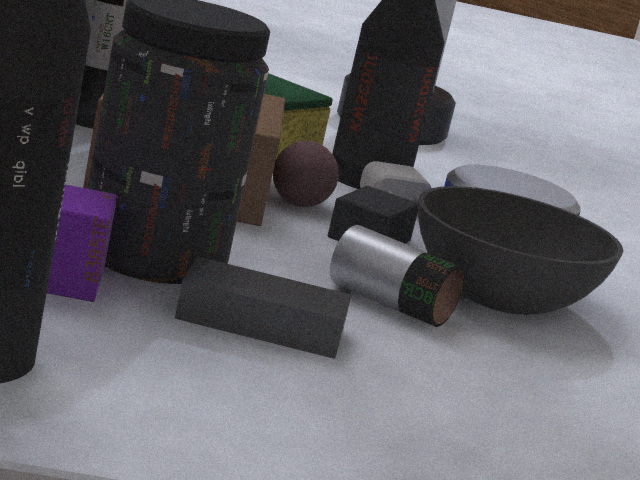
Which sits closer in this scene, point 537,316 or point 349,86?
point 537,316

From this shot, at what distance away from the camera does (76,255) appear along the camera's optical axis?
0.633 m

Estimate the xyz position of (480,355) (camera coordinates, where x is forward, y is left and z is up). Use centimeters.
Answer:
(68.5, -7.8, -5.6)

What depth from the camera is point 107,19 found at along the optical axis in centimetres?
88.8

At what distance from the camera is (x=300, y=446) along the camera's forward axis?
552 millimetres

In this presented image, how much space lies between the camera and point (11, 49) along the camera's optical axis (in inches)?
19.55

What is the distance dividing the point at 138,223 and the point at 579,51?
1119mm

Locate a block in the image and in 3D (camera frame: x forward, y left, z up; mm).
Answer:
(263,307), at (638, 26, -31)

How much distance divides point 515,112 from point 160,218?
65.5 cm

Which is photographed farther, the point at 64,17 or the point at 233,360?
the point at 233,360

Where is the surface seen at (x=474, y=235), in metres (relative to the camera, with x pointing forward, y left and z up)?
(0.807, -0.089, 0.003)

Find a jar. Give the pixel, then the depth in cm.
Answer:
(178, 133), 65.1 cm

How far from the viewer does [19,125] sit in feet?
1.666

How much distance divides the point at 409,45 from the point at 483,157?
0.688 ft

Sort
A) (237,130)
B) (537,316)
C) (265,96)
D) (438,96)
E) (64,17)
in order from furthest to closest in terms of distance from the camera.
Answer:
(438,96)
(265,96)
(537,316)
(237,130)
(64,17)

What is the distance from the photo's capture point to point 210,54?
644 mm

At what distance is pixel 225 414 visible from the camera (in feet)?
1.849

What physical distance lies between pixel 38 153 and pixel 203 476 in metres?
0.133

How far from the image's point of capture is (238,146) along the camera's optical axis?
2.199 feet
